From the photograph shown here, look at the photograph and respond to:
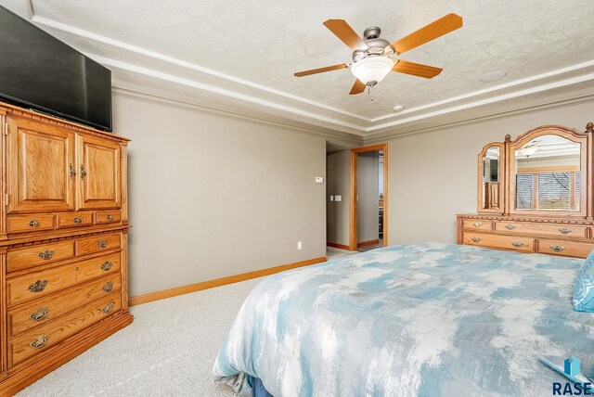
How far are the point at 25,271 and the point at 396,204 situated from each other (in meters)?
4.88

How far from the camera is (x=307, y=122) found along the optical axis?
4.40 m

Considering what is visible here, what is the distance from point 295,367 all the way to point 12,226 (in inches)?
73.2

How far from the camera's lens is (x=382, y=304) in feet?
3.74

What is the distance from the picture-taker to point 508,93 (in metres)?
3.39

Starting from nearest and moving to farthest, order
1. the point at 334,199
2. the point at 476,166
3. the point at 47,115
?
the point at 47,115, the point at 476,166, the point at 334,199

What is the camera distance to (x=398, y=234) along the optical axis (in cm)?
495

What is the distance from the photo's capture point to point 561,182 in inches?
130

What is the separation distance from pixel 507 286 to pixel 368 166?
519 cm

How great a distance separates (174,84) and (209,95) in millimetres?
397

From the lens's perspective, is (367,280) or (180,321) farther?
(180,321)

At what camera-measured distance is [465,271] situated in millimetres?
1657

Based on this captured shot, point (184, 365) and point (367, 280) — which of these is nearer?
point (367, 280)

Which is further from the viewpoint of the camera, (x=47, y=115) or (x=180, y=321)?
(x=180, y=321)

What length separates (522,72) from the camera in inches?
114

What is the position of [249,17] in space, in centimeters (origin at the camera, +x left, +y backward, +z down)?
(36, -203, -137)

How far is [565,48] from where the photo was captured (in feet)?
7.93

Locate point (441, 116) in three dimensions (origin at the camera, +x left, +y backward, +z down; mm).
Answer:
(-2193, -4082, -1248)

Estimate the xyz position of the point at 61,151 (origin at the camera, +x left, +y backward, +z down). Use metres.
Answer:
(1.67, -1.91, -0.33)

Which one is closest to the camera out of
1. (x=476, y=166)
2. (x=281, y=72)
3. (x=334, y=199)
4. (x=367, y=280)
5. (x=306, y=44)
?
(x=367, y=280)

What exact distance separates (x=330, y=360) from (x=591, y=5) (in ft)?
9.47

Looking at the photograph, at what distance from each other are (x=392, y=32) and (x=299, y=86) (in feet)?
4.35

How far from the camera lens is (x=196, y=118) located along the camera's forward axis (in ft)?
11.2
